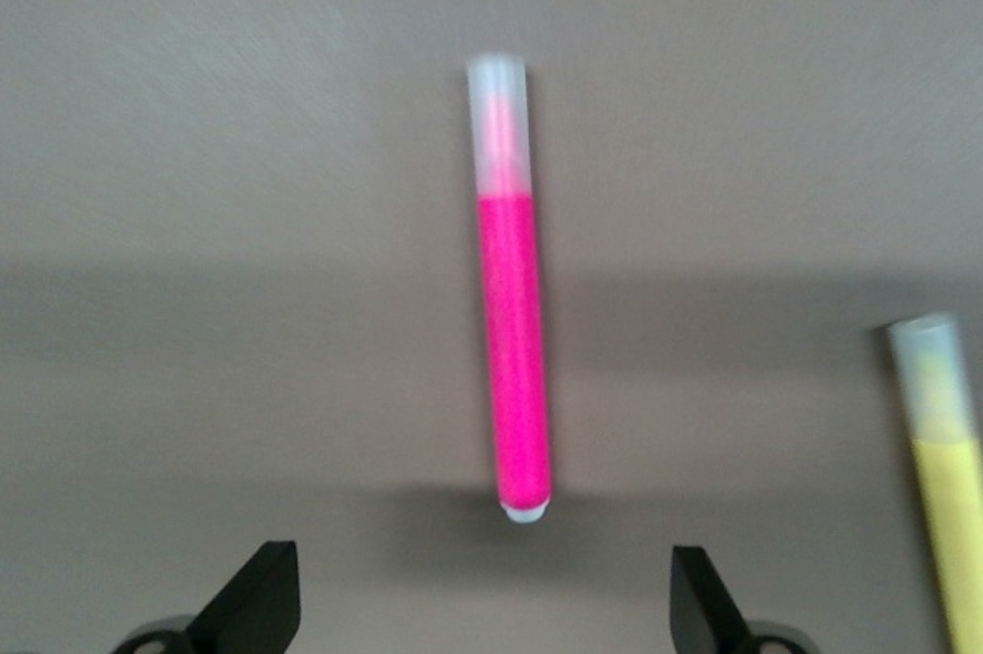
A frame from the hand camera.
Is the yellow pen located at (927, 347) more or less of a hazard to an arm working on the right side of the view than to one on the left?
More

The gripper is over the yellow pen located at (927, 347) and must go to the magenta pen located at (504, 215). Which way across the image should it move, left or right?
Left

